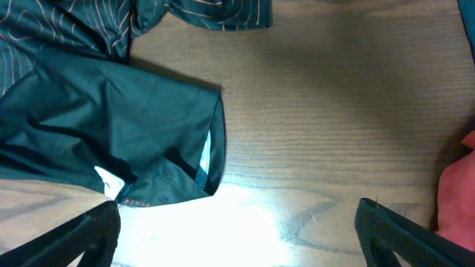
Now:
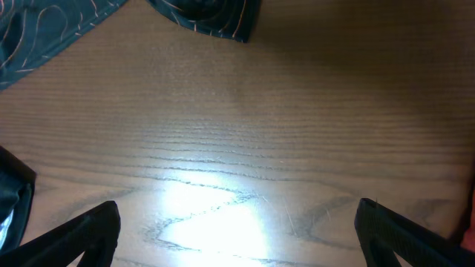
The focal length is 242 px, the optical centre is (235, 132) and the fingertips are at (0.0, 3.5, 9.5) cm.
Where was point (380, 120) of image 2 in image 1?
[353, 134]
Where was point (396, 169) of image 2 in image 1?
[370, 176]
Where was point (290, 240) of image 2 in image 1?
[281, 244]
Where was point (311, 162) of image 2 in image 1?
[296, 171]
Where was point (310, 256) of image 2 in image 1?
[299, 259]
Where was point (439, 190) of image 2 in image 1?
[408, 194]
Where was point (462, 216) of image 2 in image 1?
[431, 218]
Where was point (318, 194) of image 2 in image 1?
[304, 200]
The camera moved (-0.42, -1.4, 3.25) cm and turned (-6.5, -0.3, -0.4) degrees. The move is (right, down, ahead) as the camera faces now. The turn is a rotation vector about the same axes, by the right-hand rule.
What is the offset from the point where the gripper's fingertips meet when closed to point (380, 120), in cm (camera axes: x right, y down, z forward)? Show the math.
Match in image 1: (353, 134)
Lens distortion: small
With the camera's turn undone = (353, 134) rotated by (6.5, 0.3, 0.4) degrees = (355, 107)
Shift in x = 355 - 380 = -25 px
Pixels from centre = 355 - 235 = 120 px
Depth = (focal length * move right - pixels from centre * move ahead) / shift = (242 * (-0.42) - 120 * 3.25) / (-25) = (-101.64 - 390) / (-25) = -491.64 / (-25) = 19.7 cm
Right of the camera = (x - centre x) * depth / focal length = (380 - 235) * 19.7 / 242 = 11.8 cm
Down from the camera = (y - centre y) * depth / focal length = (120 - 132) * 19.7 / 242 = -1.0 cm
Offset = (right, down, depth) - fingertips = (11.8, -1.0, 19.7) - (0.0, 3.5, 9.5) = (11.8, -4.5, 10.2) cm
Between the fingers? no
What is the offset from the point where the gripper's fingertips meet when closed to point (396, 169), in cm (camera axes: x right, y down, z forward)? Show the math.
Match in image 1: (370, 176)
Lens distortion: small
With the camera's turn undone = (370, 176) rotated by (6.5, 0.3, 0.4) degrees = (370, 149)
Shift in x = 370 - 396 = -26 px
Pixels from centre = 370 - 235 = 135 px
Depth = (focal length * move right - pixels from centre * move ahead) / shift = (242 * (-0.42) - 135 * 3.25) / (-26) = (-101.64 - 438.75) / (-26) = -540.39 / (-26) = 20.8 cm
Right of the camera: about 14.1 cm
Down from the camera: about 3.2 cm
Offset = (right, down, depth) - fingertips = (14.1, 3.2, 20.8) - (0.0, 3.5, 9.5) = (14.1, -0.3, 11.3) cm
Between the fingers? no
